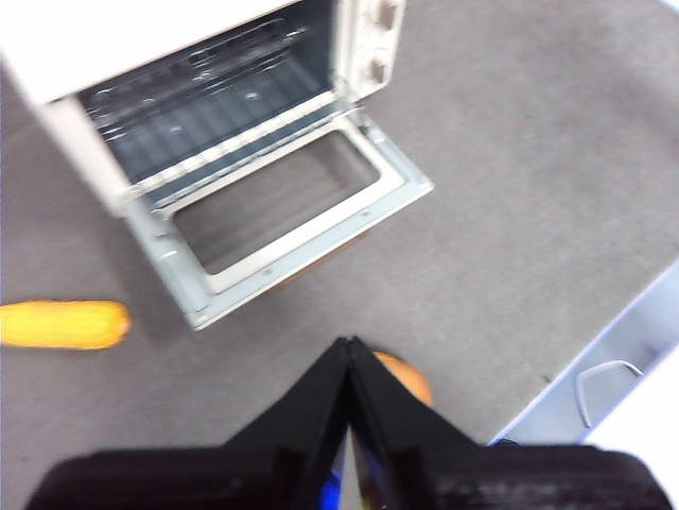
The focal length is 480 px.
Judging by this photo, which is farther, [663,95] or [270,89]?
[663,95]

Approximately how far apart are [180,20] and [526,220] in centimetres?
42.1

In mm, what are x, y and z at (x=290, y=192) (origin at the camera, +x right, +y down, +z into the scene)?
(-68, -75, 571)

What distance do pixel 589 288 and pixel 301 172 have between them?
0.36 meters

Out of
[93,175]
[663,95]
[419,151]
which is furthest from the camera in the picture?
[663,95]

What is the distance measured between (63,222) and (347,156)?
0.33 meters

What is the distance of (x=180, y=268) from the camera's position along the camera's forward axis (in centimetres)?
47.2

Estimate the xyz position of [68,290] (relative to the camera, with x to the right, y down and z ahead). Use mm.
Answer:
(-290, 36, 504)

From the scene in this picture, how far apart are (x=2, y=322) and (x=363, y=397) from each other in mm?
482

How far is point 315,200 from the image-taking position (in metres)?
0.57

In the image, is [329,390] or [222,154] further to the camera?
[222,154]

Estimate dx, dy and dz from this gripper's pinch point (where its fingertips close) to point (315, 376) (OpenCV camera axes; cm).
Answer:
(-0.8, -0.3, -1.8)

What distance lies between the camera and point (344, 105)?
58.6cm

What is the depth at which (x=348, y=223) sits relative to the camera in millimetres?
505

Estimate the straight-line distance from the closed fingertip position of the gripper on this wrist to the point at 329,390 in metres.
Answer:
0.03

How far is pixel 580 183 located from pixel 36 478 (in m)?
0.66

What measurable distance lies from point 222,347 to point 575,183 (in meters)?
0.47

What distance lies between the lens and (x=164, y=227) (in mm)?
511

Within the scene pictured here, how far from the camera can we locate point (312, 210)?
563mm

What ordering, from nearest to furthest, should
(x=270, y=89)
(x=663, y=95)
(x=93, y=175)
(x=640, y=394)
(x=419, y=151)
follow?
(x=93, y=175), (x=640, y=394), (x=270, y=89), (x=419, y=151), (x=663, y=95)

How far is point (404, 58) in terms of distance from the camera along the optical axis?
0.67 m

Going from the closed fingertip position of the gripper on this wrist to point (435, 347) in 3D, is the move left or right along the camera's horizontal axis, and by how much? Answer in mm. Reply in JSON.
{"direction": "right", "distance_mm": 91}

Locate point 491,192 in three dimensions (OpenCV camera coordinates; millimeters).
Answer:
(176, -77, 589)

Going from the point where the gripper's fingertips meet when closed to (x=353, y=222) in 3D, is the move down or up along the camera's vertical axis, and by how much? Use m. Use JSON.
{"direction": "up", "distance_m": 0.064}

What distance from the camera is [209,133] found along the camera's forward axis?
53.3 centimetres

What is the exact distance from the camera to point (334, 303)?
51.7cm

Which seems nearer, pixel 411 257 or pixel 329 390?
pixel 329 390
